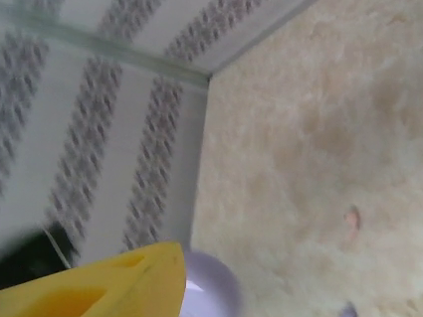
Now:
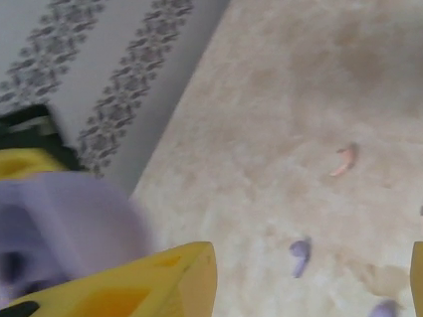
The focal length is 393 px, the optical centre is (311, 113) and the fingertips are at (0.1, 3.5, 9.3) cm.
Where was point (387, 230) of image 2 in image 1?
[408, 264]
